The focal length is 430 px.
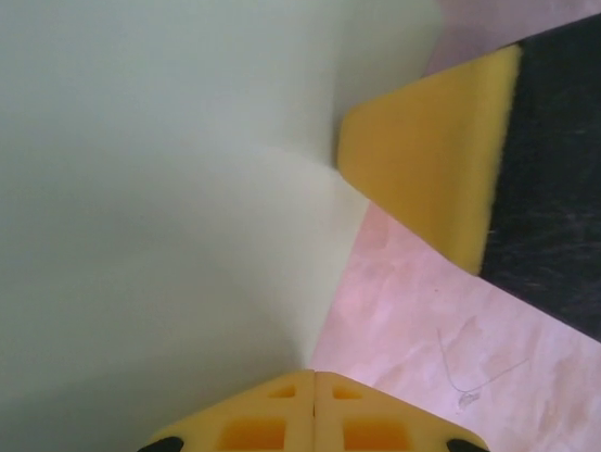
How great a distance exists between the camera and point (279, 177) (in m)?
0.088

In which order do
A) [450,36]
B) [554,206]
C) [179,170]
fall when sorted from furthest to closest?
1. [450,36]
2. [179,170]
3. [554,206]

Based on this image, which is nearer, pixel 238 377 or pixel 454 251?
pixel 454 251

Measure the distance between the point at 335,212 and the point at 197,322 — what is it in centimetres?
3.9

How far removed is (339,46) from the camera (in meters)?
0.092

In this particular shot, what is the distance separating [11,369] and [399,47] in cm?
10.1

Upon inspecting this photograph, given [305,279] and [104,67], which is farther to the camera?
[305,279]

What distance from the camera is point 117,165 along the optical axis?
0.069 metres

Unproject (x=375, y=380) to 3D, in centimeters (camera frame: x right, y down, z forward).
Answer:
(2.1, 4.2, 11.5)

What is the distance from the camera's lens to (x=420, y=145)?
69mm

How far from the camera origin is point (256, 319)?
0.089 metres

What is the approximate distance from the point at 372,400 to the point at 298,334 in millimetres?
25

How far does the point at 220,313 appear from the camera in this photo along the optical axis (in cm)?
8.4

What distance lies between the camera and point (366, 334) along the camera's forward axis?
0.360 ft

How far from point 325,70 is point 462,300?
8.6cm

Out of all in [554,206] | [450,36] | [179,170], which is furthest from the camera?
[450,36]

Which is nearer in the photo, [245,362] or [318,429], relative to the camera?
[318,429]

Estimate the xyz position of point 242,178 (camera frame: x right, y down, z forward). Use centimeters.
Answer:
(-1.1, -0.9, 8.3)

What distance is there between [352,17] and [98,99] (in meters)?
0.056

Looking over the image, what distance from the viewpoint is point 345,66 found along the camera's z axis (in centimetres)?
9.4

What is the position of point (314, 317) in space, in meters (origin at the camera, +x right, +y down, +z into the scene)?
(0.003, 0.021, 0.098)

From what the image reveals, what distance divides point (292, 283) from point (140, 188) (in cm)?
3.8

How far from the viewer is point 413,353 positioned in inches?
4.84
